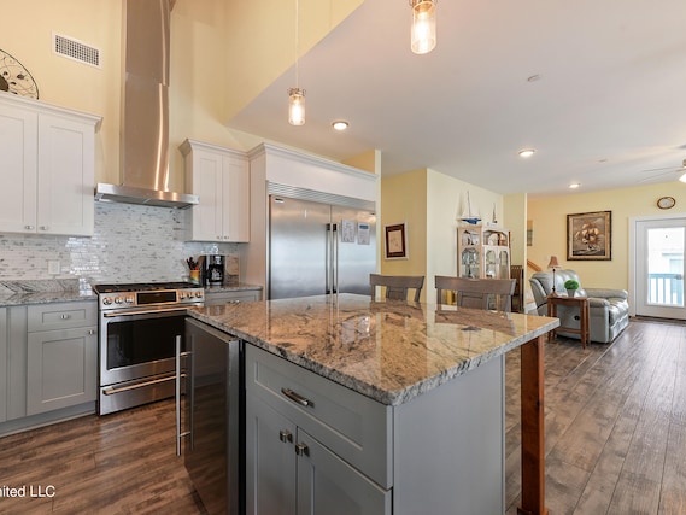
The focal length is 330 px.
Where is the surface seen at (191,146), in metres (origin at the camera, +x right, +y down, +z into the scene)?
(-1.44, -1.05, 3.05)

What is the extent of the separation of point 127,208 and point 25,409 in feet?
5.64

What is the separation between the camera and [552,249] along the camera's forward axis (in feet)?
24.7

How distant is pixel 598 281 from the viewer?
692 cm

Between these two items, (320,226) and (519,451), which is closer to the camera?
(519,451)

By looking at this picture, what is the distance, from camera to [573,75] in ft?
7.92

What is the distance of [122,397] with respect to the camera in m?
2.46

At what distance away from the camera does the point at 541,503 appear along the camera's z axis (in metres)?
1.45

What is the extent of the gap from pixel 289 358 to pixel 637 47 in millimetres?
2835

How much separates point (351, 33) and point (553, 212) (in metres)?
7.24

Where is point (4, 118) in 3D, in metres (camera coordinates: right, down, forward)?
(-2.36, -0.96, 2.21)

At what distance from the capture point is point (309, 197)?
3453mm

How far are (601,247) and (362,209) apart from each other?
593 cm

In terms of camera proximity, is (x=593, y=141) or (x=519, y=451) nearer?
(x=519, y=451)

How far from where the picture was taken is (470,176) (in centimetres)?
532

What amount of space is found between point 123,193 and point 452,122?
9.94 feet

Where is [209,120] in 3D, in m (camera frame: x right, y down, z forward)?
(-1.42, -1.46, 3.42)

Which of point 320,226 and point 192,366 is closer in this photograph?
point 192,366

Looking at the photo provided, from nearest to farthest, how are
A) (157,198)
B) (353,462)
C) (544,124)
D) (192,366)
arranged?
(353,462)
(192,366)
(157,198)
(544,124)

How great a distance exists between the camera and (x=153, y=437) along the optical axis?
2121 mm

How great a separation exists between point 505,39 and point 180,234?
3.16 metres

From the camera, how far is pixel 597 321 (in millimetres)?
4420

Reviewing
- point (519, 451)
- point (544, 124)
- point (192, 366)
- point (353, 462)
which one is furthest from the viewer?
point (544, 124)
